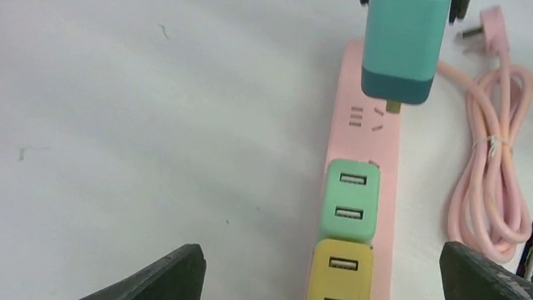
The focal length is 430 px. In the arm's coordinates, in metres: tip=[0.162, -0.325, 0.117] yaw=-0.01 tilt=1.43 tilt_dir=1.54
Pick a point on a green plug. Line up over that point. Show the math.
Green plug: at (350, 200)
Spot straight below the gripper: (314, 283)
Gap right in the image ≈ 0.016 m
Gap up in the image ≈ 0.038 m
Image right, in the arm's axes = (cos(yaw), sin(yaw)) = (cos(-0.01), sin(-0.01)) = (1.000, -0.010)
Image up, in the arm's axes = (-sin(yaw), cos(yaw)) = (0.010, 1.000)
Move = gap right × image right + gap up × image up = 0.016 × (1.000, -0.010) + 0.038 × (0.010, 1.000) = (0.016, 0.038) m
Goal = tip + move = (0.162, -0.325) + (0.016, 0.038) = (0.178, -0.287) m
Length of the move = √(0.016² + 0.038²) = 0.041 m
Already lined up (within 0.02 m)? 0.041 ≥ 0.02, so no
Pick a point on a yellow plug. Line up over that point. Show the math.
Yellow plug: at (336, 294)
Spot straight below the gripper: (314, 283)
Gap right in the image ≈ 0.009 m
Gap up in the image ≈ -0.005 m
Image right, in the arm's axes = (cos(yaw), sin(yaw)) = (cos(-0.01), sin(-0.01)) = (1.000, -0.010)
Image up, in the arm's axes = (-sin(yaw), cos(yaw)) = (0.010, 1.000)
Move = gap right × image right + gap up × image up = 0.009 × (1.000, -0.010) + (-0.005) × (0.010, 1.000) = (0.009, -0.005) m
Goal = tip + move = (0.162, -0.325) + (0.009, -0.005) = (0.171, -0.330) m
Length of the move = √(0.009² + (-0.005)²) = 0.010 m
Already lined up (within 0.02 m)? 0.010 < 0.02, so yes
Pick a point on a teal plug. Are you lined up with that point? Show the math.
Teal plug: at (405, 29)
Spot straight below the gripper: (314, 283)
Gap right in the image ≈ 0.022 m
Gap up in the image ≈ 0.057 m
Image right, in the arm's axes = (cos(yaw), sin(yaw)) = (cos(-0.01), sin(-0.01)) = (1.000, -0.010)
Image up, in the arm's axes = (-sin(yaw), cos(yaw)) = (0.010, 1.000)
Move = gap right × image right + gap up × image up = 0.022 × (1.000, -0.010) + 0.057 × (0.010, 1.000) = (0.023, 0.057) m
Goal = tip + move = (0.162, -0.325) + (0.023, 0.057) = (0.185, -0.268) m
Length of the move = √(0.023² + 0.057²) = 0.061 m
Lined up (within 0.02 m)? 0.061 ≥ 0.02, so no
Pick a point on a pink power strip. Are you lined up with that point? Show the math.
Pink power strip: at (352, 107)
Spot straight below the gripper: (314, 283)
Gap right in the image ≈ 0.027 m
Gap up in the image ≈ 0.134 m
Image right, in the arm's axes = (cos(yaw), sin(yaw)) = (cos(-0.01), sin(-0.01)) = (1.000, -0.010)
Image up, in the arm's axes = (-sin(yaw), cos(yaw)) = (0.010, 1.000)
Move = gap right × image right + gap up × image up = 0.027 × (1.000, -0.010) + 0.134 × (0.010, 1.000) = (0.028, 0.134) m
Goal = tip + move = (0.162, -0.325) + (0.028, 0.134) = (0.190, -0.191) m
Length of the move = √(0.028² + 0.134²) = 0.137 m
Lined up (within 0.02 m)? 0.137 ≥ 0.02, so no
